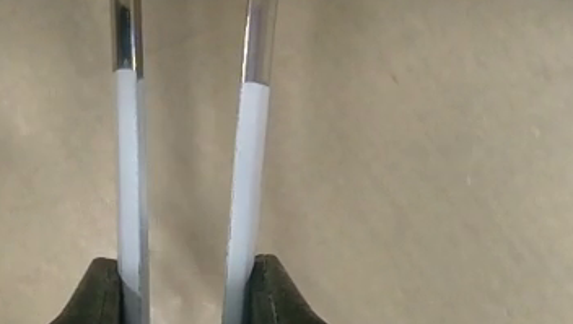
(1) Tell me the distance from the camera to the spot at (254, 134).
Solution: Approx. 0.15 m.
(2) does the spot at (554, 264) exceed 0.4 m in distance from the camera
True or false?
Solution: False.
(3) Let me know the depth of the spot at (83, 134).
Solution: Approx. 0.18 m.
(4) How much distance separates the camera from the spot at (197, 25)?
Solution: Approx. 0.17 m.
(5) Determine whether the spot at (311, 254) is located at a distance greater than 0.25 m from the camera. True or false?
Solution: False.
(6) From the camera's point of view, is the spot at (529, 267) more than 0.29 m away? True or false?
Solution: False.
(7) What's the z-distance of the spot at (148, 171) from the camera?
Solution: Approx. 0.18 m.
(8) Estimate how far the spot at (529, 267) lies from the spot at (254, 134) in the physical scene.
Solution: Approx. 0.08 m.
